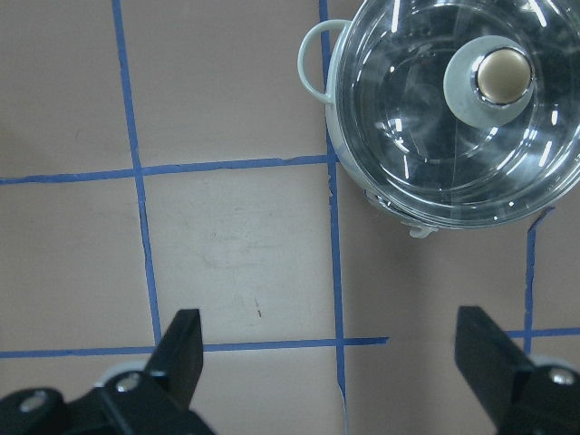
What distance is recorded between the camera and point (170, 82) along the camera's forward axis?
502mm

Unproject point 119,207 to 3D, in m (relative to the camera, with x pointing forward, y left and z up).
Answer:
(0.529, 0.222, 0.010)

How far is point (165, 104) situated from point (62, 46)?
13.8cm

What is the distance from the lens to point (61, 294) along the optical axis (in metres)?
0.551

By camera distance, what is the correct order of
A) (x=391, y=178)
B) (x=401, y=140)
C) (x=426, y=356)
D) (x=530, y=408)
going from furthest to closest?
1. (x=426, y=356)
2. (x=401, y=140)
3. (x=391, y=178)
4. (x=530, y=408)

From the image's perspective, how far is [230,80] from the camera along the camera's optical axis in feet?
1.636

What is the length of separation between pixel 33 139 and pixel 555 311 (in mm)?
679

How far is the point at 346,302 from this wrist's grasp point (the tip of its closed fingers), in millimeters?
387

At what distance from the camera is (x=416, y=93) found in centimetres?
41.1

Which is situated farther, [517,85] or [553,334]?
[553,334]

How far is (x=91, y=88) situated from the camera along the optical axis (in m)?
0.506

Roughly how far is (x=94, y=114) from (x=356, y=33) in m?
0.333

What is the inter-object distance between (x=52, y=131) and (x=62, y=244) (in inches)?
5.54

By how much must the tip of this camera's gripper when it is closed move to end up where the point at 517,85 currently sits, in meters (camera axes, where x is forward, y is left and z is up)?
(0.144, -0.146, 0.132)

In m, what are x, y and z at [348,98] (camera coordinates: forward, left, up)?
(0.375, -0.045, 0.104)

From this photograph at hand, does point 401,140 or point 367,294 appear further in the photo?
point 367,294

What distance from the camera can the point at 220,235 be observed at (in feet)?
1.737

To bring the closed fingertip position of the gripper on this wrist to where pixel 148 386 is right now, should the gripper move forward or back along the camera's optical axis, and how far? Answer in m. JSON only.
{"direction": "back", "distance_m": 0.061}

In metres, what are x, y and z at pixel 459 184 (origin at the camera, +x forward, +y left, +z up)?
(0.416, -0.158, 0.031)

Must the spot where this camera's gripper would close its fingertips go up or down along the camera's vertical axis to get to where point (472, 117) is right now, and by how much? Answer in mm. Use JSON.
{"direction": "up", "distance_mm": 116}

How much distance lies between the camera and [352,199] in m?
0.515

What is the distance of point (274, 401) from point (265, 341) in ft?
0.282

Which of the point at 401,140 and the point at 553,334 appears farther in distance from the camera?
the point at 553,334

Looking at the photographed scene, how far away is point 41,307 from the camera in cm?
55.5

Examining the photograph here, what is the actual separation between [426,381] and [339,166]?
0.299 meters

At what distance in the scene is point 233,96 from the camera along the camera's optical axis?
1.646 feet

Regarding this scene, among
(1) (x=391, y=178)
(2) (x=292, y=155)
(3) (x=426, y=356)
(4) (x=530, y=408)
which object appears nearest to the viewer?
(4) (x=530, y=408)
